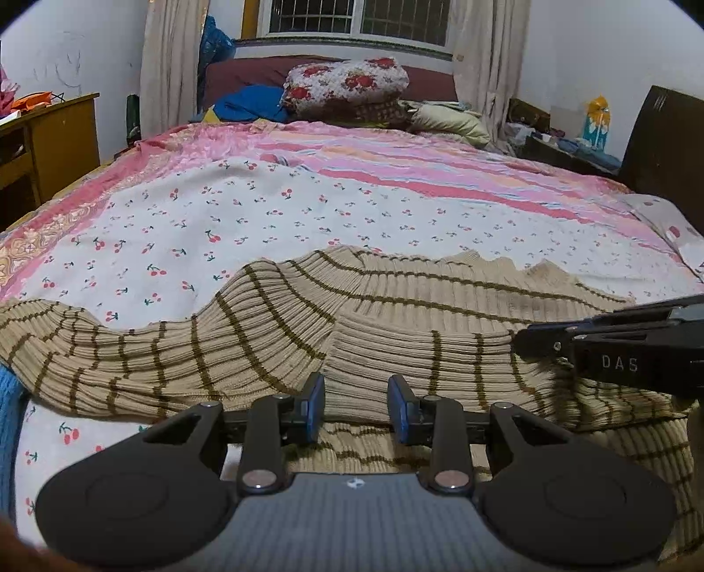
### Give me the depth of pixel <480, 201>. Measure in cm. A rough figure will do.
48 centimeters

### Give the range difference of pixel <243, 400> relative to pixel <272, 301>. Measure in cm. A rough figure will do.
-6 centimeters

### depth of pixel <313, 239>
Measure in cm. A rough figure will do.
30 centimeters

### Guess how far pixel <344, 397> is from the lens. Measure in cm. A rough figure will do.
15 centimeters

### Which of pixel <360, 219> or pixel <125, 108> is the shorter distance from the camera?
pixel <360, 219>

